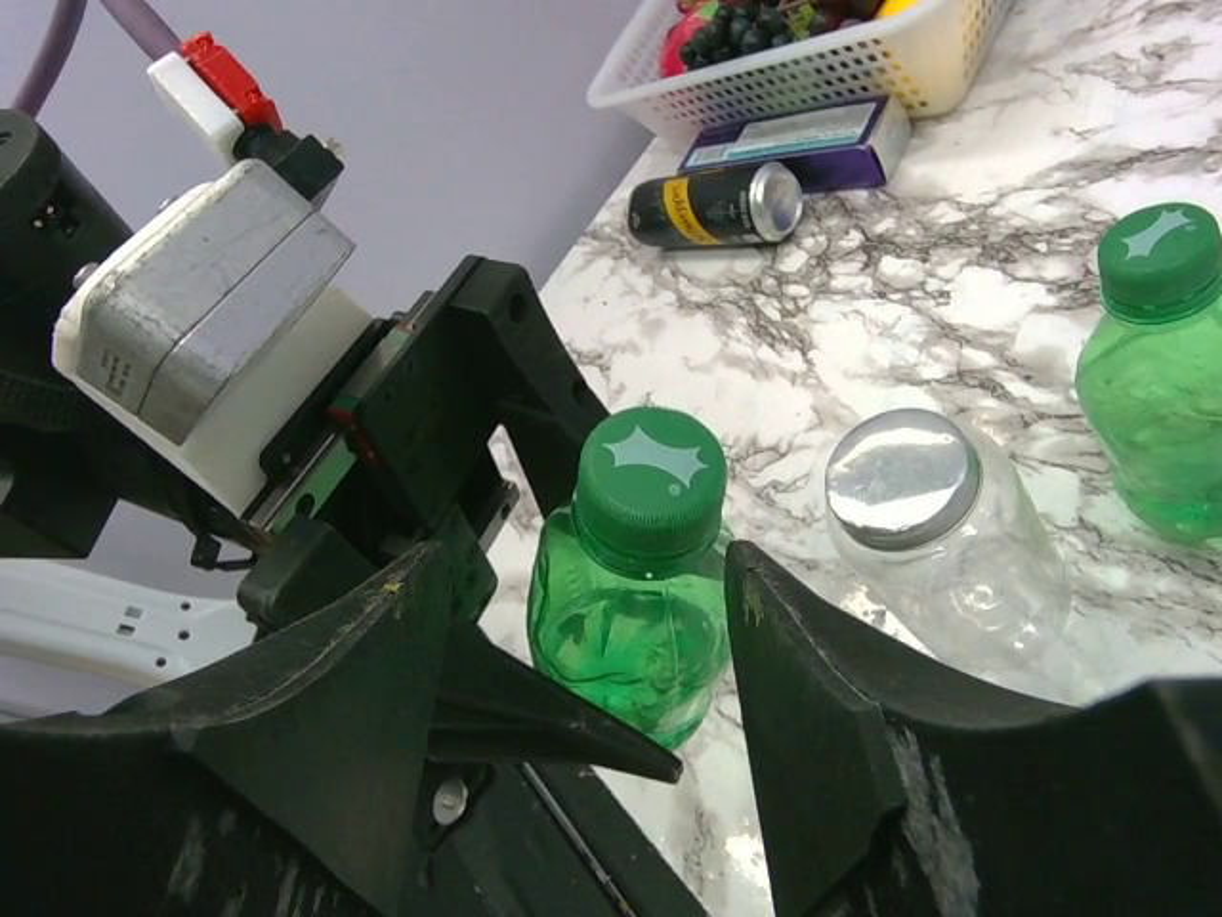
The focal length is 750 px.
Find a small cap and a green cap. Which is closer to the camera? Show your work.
Small cap: pixel (902, 486), depth ≈ 26.3 cm
Green cap: pixel (1159, 256), depth ≈ 21.1 cm
Depths: 21.1 < 26.3
Closer to the camera: green cap
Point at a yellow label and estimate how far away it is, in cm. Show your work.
Position in the image: (676, 199)
Opposite edges: (668, 179), (702, 244)
Apparent size = sqrt((702 - 668)^2 + (244 - 179)^2) = 73 px
Actual size ≈ 6.0 cm
Distance = focal length * actual size / apparent size = 750 * 6.0 / 73 = 61.6 cm
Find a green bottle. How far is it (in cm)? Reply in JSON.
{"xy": [625, 621], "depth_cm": 17.5}
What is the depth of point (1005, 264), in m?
0.44
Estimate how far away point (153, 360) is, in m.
0.12
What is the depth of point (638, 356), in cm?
61.2
